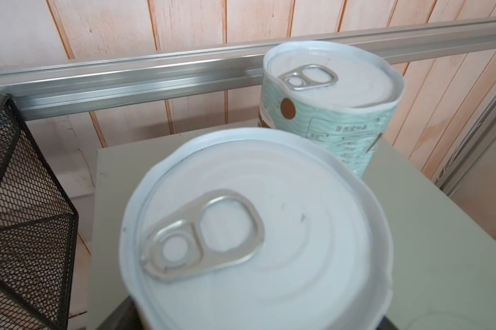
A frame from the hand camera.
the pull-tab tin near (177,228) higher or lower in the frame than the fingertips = Higher.
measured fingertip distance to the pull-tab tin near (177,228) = 4.0 centimeters.
